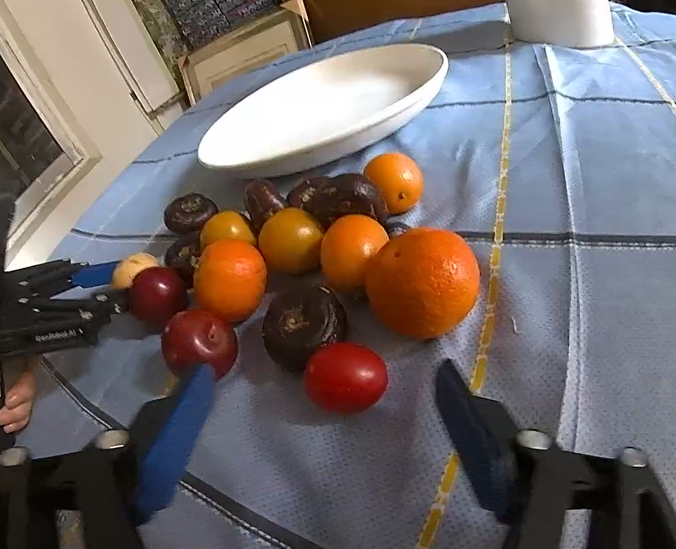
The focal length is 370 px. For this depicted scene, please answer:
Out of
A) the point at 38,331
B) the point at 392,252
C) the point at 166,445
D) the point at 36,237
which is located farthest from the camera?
the point at 36,237

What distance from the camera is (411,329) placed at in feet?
0.474

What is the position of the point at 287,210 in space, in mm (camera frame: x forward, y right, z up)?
(204, -28, 35)

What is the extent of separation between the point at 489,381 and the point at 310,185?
0.549 feet

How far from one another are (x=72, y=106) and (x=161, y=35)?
21.51 inches

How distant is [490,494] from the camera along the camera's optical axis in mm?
67

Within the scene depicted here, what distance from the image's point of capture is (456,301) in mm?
134

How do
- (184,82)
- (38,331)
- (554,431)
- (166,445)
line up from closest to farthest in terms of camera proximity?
1. (166,445)
2. (554,431)
3. (38,331)
4. (184,82)

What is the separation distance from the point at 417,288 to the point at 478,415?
0.060 m

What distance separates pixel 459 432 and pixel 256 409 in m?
0.102

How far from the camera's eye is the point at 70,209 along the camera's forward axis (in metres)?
1.091

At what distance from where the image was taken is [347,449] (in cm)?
13.5

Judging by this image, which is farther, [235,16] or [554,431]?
[235,16]

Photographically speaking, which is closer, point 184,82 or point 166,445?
point 166,445

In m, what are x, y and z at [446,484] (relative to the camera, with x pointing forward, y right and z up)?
(0.111, 0.038, -0.073)

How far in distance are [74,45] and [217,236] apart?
1.497 meters

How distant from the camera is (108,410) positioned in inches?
7.65

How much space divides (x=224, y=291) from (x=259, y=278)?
0.020m

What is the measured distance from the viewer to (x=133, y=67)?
1223mm

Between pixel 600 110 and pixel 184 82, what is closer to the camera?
pixel 600 110

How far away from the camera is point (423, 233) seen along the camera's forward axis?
0.476ft

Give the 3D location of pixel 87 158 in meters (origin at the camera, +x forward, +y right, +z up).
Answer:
(1.206, -1.009, 0.469)

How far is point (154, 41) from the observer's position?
1272 mm
